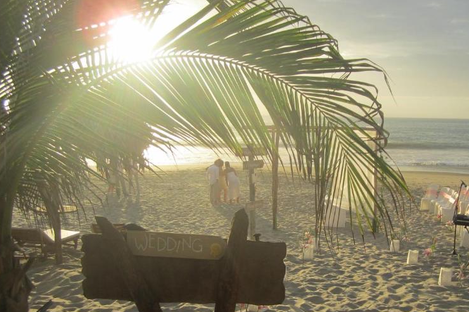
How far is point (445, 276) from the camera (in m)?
6.285
